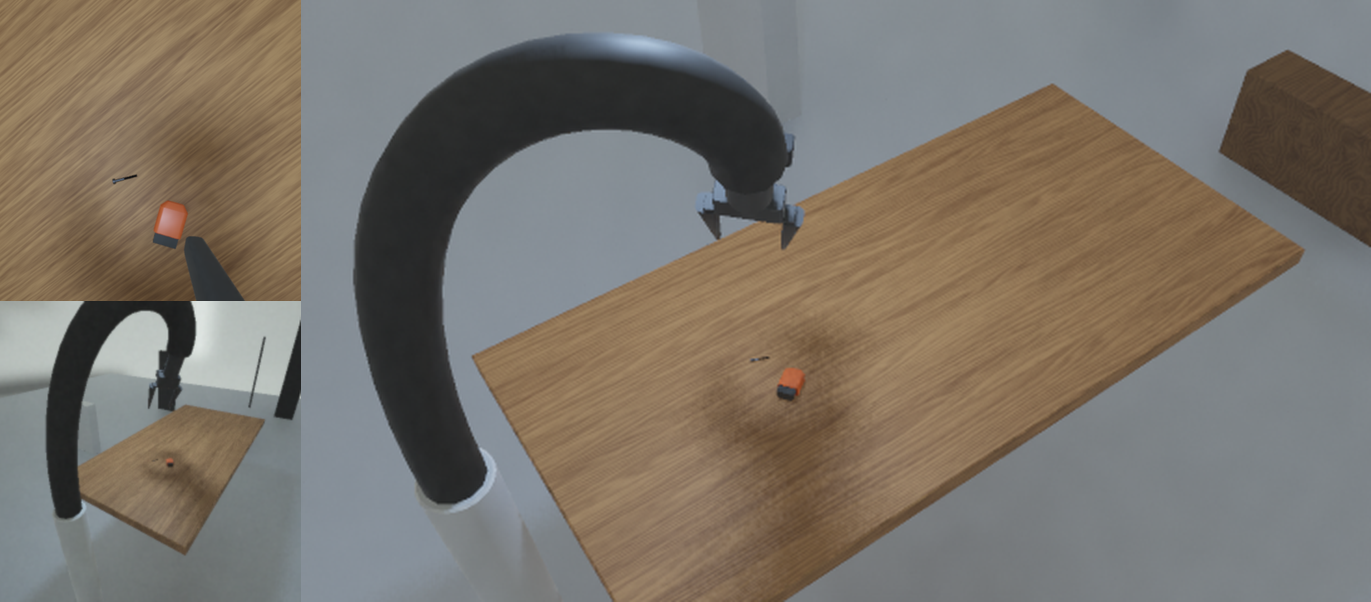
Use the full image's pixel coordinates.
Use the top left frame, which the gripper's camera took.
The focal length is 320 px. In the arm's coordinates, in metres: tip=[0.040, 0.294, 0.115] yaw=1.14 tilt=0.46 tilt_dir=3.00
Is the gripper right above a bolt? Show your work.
Bolt: at (123, 179)
Going straight down, the gripper lands at: (132, 186)
Offset right in the picture ≈ -0.008 m
Offset up in the picture ≈ 0.007 m
Picture right, in the arm's axes = (cos(yaw), sin(yaw)) = (cos(1.14), sin(1.14)) = (0.418, 0.909)
Picture up, in the arm's axes = (-sin(yaw), cos(yaw)) = (-0.909, 0.418)
Move = offset right × picture right + offset up × picture up = -0.008 × (0.418, 0.909) + 0.007 × (-0.909, 0.418) = (-0.010, -0.004) m
Target = tip + move = (0.040, 0.294) + (-0.010, -0.004) = (0.030, 0.290) m
Length of the move = √((-0.010)² + (-0.004)²) = 0.011 m
Lined up (within 0.02 m)? 0.011 < 0.02, so yes
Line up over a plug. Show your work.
Plug: at (169, 223)
Going straight down, the gripper lands at: (132, 186)
Offset right in the picture ≈ 0.038 m
Offset up in the picture ≈ -0.032 m
Picture right, in the arm's axes = (cos(yaw), sin(yaw)) = (cos(1.14), sin(1.14)) = (0.418, 0.909)
Picture up, in the arm's axes = (-sin(yaw), cos(yaw)) = (-0.909, 0.418)
Move = offset right × picture right + offset up × picture up = 0.038 × (0.418, 0.909) + (-0.032) × (-0.909, 0.418) = (0.045, 0.021) m
Target = tip + move = (0.040, 0.294) + (0.045, 0.021) = (0.085, 0.315) m
Length of the move = √(0.045² + 0.021²) = 0.050 m
Lined up before moving (within 0.02 m)? 0.050 ≥ 0.02, so no
